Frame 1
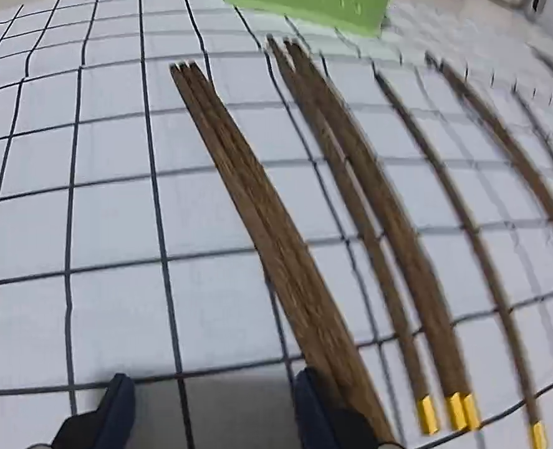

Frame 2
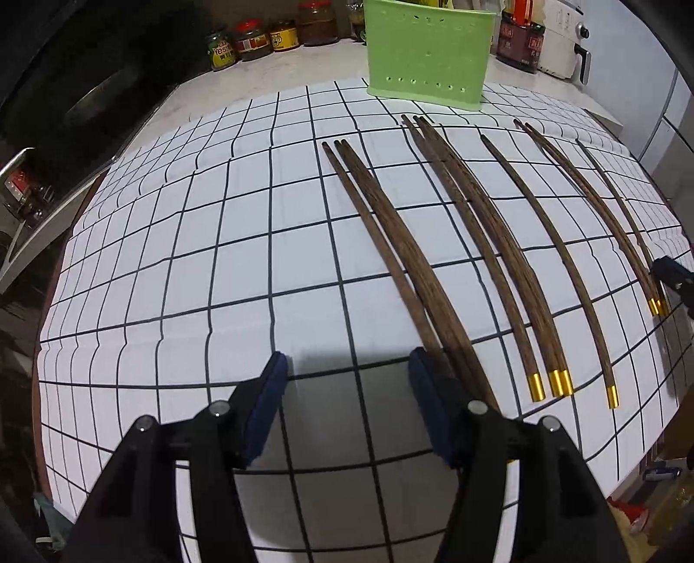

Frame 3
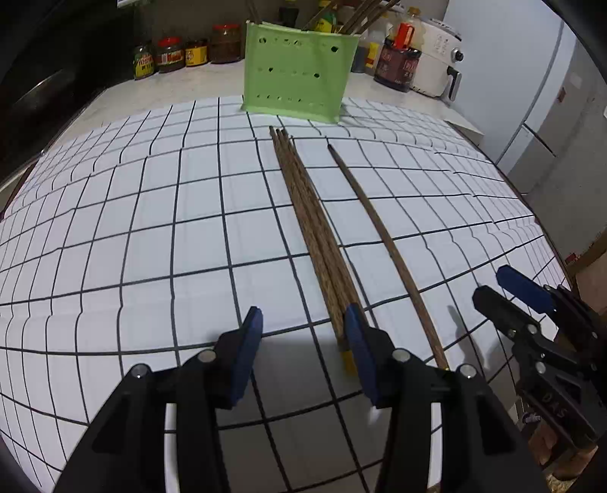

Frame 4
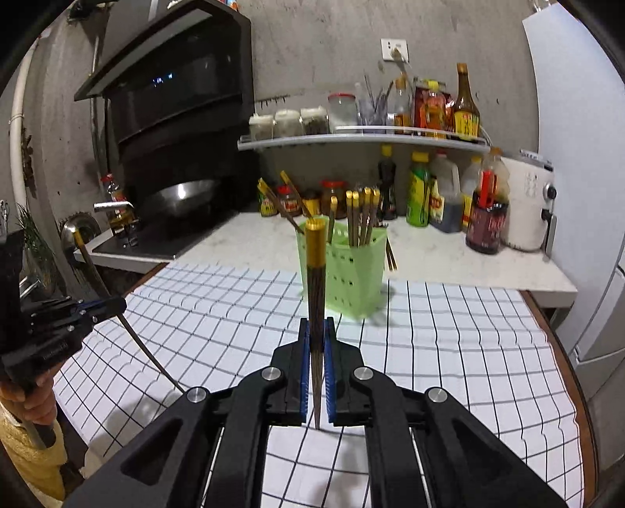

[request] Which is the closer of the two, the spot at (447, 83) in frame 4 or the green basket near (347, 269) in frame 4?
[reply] The green basket near (347, 269) in frame 4.
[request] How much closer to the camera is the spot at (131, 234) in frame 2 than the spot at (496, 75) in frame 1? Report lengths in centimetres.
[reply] 14.9 cm.
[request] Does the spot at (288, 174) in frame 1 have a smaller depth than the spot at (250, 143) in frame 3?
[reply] Yes.
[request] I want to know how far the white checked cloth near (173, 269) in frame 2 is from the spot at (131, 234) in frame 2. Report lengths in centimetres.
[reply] 9.0 cm.
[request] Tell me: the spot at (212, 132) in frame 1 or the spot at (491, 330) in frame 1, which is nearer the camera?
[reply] The spot at (491, 330) in frame 1.
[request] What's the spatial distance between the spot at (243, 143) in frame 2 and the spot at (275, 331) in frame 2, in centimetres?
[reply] 20.2 cm.
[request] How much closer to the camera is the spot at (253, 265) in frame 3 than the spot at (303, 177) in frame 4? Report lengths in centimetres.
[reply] 69.5 cm.
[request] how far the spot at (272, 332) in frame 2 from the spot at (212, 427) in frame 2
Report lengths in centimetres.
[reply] 7.8 cm.
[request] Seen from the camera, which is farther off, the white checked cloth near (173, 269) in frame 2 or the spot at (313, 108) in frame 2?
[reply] The spot at (313, 108) in frame 2.
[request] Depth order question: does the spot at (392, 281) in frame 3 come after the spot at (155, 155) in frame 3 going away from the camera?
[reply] No.
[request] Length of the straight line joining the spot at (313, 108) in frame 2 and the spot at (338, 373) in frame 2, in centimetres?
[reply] 27.8 cm.
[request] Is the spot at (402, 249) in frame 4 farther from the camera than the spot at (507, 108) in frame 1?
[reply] Yes.
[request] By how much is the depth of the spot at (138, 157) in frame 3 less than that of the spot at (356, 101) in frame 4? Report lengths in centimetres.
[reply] 40.8 cm.
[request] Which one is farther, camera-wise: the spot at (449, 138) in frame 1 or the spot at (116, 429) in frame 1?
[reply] The spot at (449, 138) in frame 1.
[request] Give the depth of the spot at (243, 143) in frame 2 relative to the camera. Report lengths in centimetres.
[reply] 22.4 cm.
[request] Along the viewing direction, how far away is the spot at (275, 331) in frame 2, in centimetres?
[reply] 13.7 cm.
